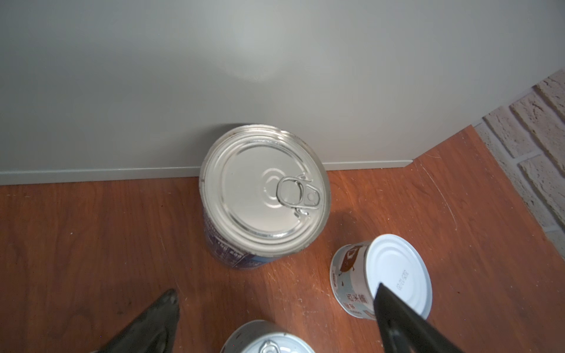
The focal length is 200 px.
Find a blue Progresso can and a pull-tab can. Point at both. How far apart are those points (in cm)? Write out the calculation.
Blue Progresso can: pixel (264, 189), depth ≈ 13.0 cm
Pull-tab can: pixel (268, 342), depth ≈ 13.7 cm
Offset in the image plane ≈ 9.9 cm
Depth offset = 13.7 - 13.0 = 0.7 cm
Distance = √(offset in the image plane² + depth offset²) = √(9.9² + 0.7²) = 9.9 cm
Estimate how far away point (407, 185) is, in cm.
33.3
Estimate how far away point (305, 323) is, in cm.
20.4
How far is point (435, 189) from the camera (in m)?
0.351
